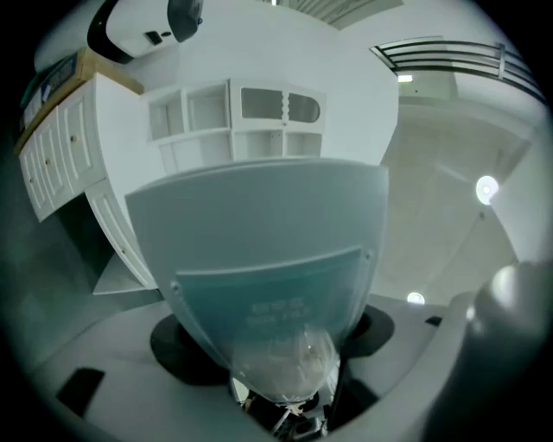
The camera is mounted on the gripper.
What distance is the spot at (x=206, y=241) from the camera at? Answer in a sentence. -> The depth at the spot at (x=206, y=241) is 4.3 centimetres.
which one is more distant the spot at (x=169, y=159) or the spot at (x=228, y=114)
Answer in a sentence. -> Seen from the camera, of the spot at (x=169, y=159) and the spot at (x=228, y=114) the further one is the spot at (x=169, y=159).
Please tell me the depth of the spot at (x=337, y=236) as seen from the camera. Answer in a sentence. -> Seen from the camera, the spot at (x=337, y=236) lies at a depth of 4.8 centimetres.
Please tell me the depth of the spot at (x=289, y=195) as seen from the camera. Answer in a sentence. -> The camera's distance to the spot at (x=289, y=195) comes out to 4.3 centimetres.
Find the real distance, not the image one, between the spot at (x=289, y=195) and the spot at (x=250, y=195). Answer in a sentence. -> The straight-line distance between the spot at (x=289, y=195) and the spot at (x=250, y=195) is 1.3 centimetres.
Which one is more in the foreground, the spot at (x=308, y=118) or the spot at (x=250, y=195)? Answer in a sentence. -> Of the spot at (x=250, y=195) and the spot at (x=308, y=118), the one nearer the lens is the spot at (x=250, y=195).
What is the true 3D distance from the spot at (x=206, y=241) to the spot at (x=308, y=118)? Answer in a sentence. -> In the real scene, the spot at (x=206, y=241) and the spot at (x=308, y=118) are separated by 106.0 centimetres, point to point.
